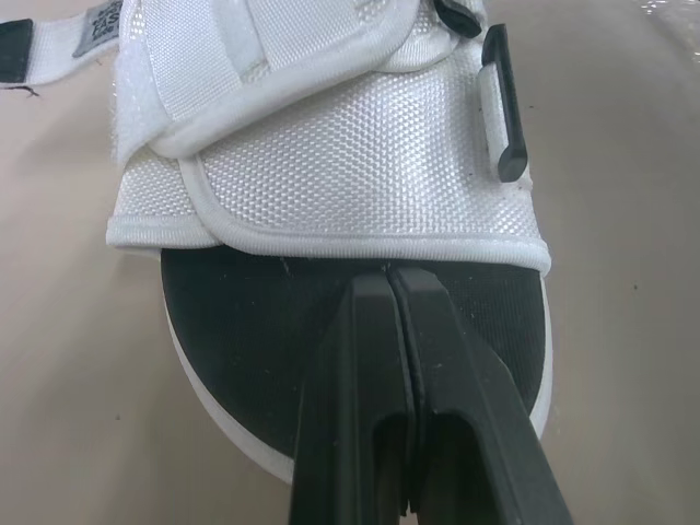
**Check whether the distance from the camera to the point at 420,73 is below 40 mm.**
No

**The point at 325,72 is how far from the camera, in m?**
0.086

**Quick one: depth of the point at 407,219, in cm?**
9.4

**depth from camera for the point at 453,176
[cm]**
9.8

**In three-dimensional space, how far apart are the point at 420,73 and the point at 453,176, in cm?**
2.4

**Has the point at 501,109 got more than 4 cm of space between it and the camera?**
Yes

